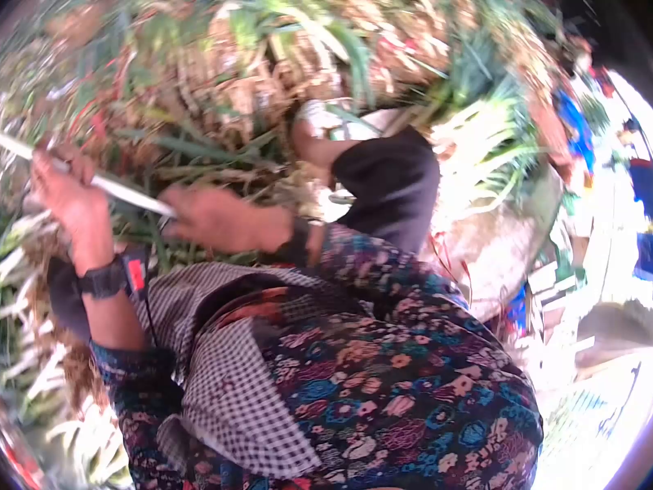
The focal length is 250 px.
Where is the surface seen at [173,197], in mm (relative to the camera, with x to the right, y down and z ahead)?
(-185, -58, 259)

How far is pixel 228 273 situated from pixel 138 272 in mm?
268

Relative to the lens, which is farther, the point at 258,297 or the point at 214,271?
the point at 214,271

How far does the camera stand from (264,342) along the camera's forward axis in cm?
25.5

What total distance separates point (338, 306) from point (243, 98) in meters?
0.598

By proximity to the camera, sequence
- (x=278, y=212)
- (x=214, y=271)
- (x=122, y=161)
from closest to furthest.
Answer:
(x=278, y=212)
(x=214, y=271)
(x=122, y=161)

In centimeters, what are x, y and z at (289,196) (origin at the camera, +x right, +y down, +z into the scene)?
(-9.2, -12.1, 61.5)

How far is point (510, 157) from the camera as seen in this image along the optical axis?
33.02 inches

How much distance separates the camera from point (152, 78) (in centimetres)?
49.1

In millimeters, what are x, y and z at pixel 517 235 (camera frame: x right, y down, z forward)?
(842, -36, 867)

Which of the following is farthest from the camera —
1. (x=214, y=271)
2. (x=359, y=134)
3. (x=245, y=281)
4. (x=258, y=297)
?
(x=359, y=134)

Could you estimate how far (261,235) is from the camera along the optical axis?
0.267 m

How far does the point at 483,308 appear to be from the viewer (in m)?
0.900

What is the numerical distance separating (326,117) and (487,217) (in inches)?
30.92

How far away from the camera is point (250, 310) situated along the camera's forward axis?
1.055 feet

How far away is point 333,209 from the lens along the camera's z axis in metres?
0.753

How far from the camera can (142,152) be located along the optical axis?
1.758 feet

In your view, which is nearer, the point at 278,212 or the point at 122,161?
the point at 278,212

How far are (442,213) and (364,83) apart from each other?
0.565 meters

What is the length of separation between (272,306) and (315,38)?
2.629 ft

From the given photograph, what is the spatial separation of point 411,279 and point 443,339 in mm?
94

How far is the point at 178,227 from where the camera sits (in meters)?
0.259
